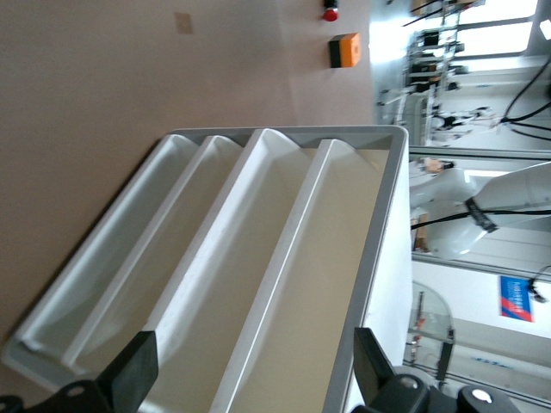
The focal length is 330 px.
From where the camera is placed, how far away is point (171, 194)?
32.8 centimetres

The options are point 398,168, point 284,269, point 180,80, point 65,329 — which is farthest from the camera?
point 180,80

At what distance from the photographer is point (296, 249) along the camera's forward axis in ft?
0.858

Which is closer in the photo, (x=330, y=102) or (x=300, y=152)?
(x=300, y=152)

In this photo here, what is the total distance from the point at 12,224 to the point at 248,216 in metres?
0.199

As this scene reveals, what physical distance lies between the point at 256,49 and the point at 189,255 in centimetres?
45.5

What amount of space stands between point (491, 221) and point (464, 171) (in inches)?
5.29

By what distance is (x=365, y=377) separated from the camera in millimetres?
129

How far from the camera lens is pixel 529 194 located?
0.684 metres

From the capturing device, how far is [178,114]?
434 millimetres

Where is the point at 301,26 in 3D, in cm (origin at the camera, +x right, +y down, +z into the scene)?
(5.2, -40.6, 73.0)

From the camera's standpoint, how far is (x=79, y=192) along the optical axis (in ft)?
1.075

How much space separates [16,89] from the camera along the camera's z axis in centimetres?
27.2

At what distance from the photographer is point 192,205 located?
34.3 cm

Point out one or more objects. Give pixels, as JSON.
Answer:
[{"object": "drawer", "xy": [344, 258]}]

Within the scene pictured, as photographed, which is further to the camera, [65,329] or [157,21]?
[157,21]

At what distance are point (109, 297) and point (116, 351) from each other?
4.5 centimetres

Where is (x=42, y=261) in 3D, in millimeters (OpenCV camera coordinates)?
(-216, 47, 303)
